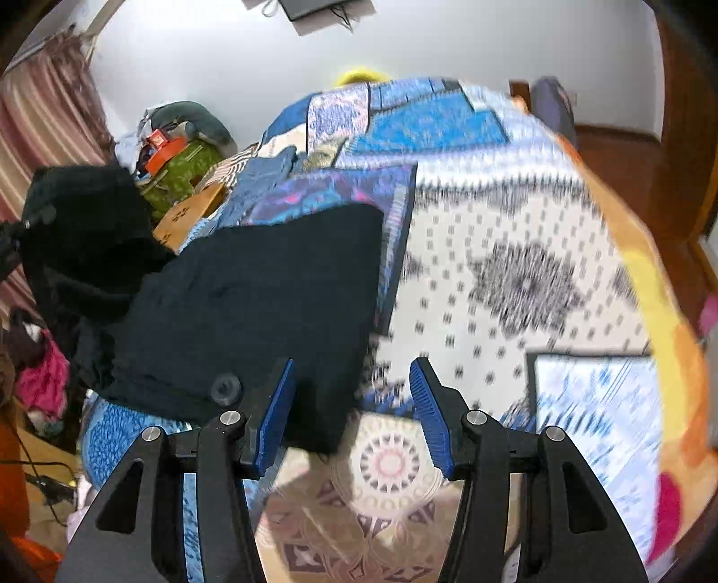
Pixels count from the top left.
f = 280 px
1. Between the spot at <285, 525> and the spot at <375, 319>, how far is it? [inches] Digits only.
5.4
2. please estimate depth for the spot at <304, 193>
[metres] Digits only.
0.329
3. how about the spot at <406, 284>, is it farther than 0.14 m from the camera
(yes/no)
Yes
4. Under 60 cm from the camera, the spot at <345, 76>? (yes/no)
No
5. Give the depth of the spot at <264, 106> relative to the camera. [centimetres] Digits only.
127.4
